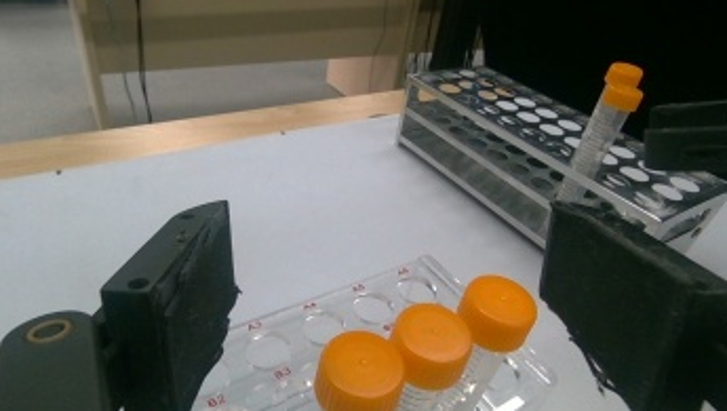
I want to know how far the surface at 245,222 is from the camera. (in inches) Its depth is about 13.3 in.
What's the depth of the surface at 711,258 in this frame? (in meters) Its depth is about 0.382 m.
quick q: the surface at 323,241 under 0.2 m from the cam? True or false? False
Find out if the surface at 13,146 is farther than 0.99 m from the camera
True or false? False
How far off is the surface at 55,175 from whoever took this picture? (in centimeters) The depth is 34.9 cm.
